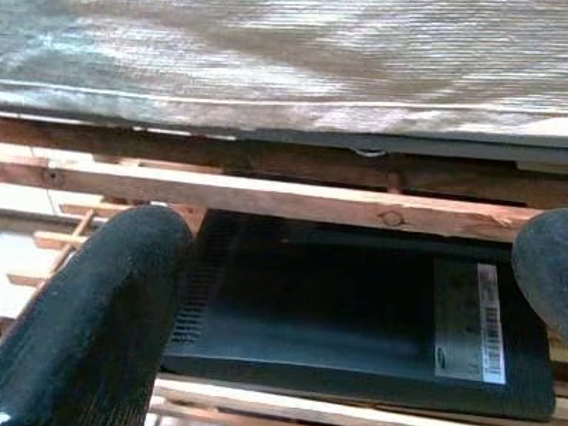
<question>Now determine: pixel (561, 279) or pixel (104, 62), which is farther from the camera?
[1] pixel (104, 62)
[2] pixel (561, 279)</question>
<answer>1</answer>
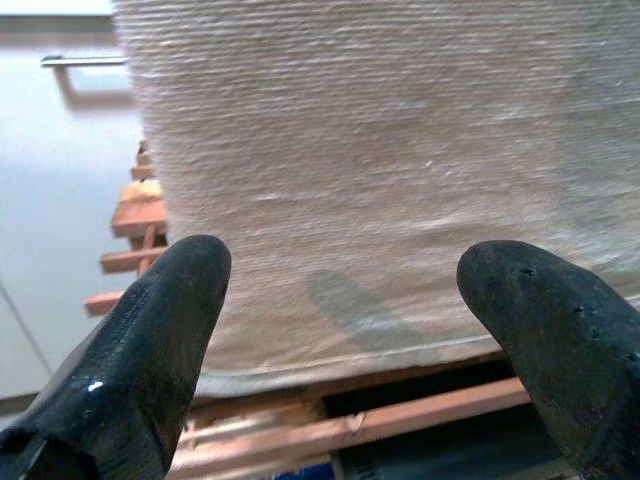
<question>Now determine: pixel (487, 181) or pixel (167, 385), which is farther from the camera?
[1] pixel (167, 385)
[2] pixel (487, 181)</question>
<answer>2</answer>
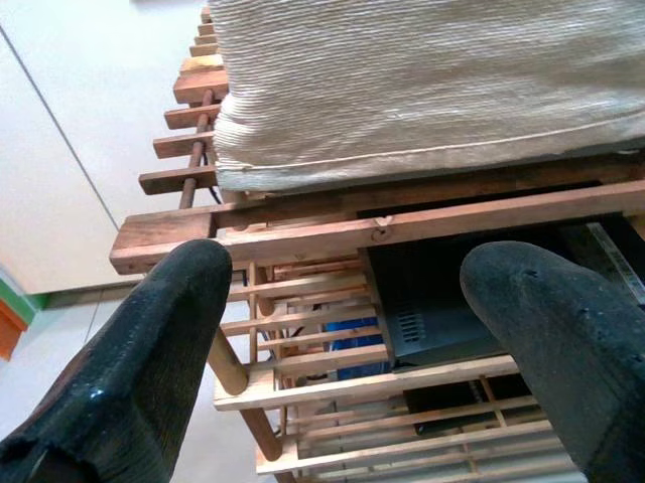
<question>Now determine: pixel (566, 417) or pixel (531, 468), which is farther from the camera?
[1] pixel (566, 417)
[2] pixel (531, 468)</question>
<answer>2</answer>
